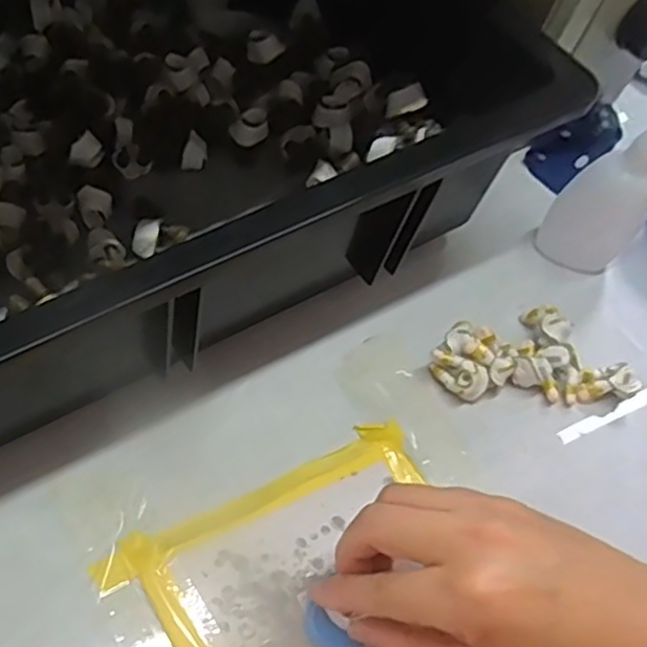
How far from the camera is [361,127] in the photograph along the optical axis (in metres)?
0.42

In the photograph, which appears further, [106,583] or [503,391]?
[503,391]

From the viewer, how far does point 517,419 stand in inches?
15.18

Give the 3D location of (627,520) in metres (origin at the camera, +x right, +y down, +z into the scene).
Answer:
(0.149, 0.103, 0.364)

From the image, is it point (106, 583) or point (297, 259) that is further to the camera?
point (297, 259)

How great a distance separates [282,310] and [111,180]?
12.0 centimetres

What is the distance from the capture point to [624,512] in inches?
14.41

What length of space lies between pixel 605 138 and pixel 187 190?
0.27 metres

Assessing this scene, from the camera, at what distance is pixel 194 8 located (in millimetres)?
458

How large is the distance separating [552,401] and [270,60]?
25.5 cm

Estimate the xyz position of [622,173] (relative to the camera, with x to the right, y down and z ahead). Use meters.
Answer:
(0.147, -0.071, 0.410)

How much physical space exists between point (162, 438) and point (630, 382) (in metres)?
0.25

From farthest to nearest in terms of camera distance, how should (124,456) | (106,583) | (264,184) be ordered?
(264,184), (124,456), (106,583)

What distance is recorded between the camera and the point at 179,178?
15.98 inches

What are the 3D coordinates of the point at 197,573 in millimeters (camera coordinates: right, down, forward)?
(-58, 116, 292)

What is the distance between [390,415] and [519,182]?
202 millimetres

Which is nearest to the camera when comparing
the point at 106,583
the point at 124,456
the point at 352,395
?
the point at 106,583

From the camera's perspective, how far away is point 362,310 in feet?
1.30

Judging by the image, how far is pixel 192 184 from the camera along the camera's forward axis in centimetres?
40.7

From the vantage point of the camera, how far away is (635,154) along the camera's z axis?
1.347 feet

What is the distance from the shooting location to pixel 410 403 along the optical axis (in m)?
0.38

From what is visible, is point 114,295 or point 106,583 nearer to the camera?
point 106,583

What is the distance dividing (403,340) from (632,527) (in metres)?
0.15
